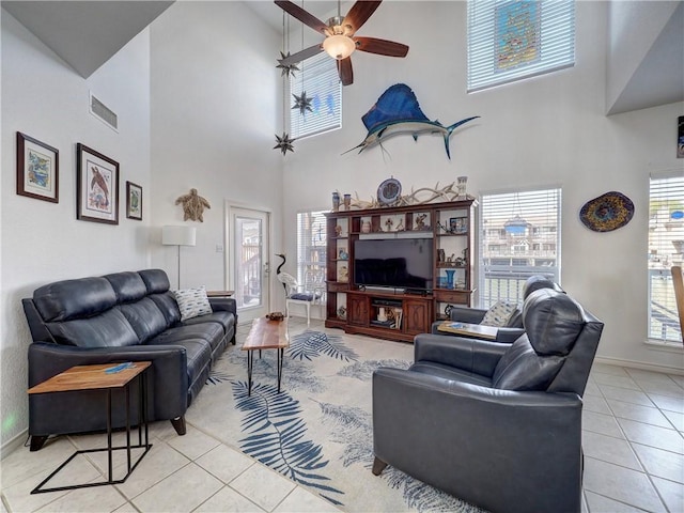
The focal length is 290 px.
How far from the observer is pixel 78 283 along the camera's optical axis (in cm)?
229

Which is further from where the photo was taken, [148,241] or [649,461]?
[148,241]

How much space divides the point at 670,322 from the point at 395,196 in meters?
3.52

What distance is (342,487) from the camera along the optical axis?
1.62 metres

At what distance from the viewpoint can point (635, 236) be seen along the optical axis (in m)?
3.24

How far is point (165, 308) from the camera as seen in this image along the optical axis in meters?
3.37

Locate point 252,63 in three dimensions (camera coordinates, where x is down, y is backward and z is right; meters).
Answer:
(-3.64, -5.44, -1.68)

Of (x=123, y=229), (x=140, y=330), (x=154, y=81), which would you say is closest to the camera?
(x=140, y=330)

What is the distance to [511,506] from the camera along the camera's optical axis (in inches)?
51.4

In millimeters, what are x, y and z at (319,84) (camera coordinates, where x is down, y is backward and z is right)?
(-3419, -5750, -458)

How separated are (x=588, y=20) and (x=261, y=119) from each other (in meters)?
5.01

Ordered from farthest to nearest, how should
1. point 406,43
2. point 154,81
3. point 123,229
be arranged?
point 406,43 > point 154,81 > point 123,229

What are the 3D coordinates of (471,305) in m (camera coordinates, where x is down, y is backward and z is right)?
(0.67, -4.00, 1.80)

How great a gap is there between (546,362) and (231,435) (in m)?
2.06

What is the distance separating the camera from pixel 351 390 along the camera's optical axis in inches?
108

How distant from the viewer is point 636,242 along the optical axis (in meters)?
3.24

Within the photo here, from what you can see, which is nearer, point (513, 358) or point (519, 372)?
point (519, 372)

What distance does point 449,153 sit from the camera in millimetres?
4281

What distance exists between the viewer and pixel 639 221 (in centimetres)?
321

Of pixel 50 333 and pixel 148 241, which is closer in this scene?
pixel 50 333

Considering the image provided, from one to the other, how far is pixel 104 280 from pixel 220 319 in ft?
4.10

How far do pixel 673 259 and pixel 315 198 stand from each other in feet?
16.2

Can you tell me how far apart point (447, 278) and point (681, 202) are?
2509 millimetres
